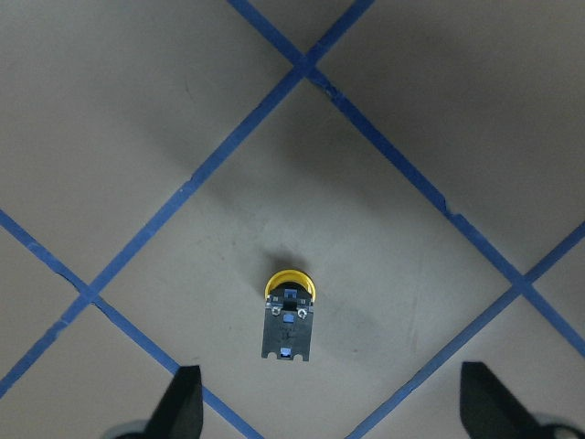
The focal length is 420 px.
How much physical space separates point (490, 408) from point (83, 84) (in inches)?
12.58

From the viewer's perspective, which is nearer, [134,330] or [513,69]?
[513,69]

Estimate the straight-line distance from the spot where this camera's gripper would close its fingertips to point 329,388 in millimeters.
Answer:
203

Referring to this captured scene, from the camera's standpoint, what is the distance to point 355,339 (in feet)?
1.114

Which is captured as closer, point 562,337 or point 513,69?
point 513,69

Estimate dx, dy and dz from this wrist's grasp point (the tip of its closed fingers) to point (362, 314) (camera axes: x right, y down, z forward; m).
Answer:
(0.041, 0.016, 0.176)

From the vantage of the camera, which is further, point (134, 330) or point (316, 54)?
point (134, 330)

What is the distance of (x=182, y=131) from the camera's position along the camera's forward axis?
31.3 cm

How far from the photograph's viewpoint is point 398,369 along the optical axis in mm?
344

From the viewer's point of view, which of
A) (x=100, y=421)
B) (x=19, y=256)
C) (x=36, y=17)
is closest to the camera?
(x=36, y=17)

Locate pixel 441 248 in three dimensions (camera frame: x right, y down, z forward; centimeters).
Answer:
(11.3, 2.1, 32.7)

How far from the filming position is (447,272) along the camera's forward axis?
0.330 metres

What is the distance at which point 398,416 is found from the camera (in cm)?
35.0

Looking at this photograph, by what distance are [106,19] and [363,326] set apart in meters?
0.297

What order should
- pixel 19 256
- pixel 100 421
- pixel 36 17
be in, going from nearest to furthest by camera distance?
pixel 36 17 → pixel 19 256 → pixel 100 421

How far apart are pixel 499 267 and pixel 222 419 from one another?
0.834ft

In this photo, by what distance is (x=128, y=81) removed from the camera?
30.7 cm

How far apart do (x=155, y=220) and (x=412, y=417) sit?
0.262 meters

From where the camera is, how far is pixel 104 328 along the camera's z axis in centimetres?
33.8

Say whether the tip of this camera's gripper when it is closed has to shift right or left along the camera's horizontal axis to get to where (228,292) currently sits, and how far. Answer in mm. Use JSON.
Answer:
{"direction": "left", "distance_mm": 65}

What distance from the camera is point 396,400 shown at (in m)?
0.347

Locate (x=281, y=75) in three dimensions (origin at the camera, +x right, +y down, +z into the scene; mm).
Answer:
(-9, -105, 306)

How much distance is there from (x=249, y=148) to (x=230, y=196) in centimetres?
3.9

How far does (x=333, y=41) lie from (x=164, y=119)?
13.5 centimetres

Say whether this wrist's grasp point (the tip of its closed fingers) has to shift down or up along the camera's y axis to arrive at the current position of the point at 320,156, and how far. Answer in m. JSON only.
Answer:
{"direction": "up", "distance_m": 0.105}

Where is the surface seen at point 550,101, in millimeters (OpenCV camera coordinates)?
(187, -87, 309)

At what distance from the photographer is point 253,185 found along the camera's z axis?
0.319m
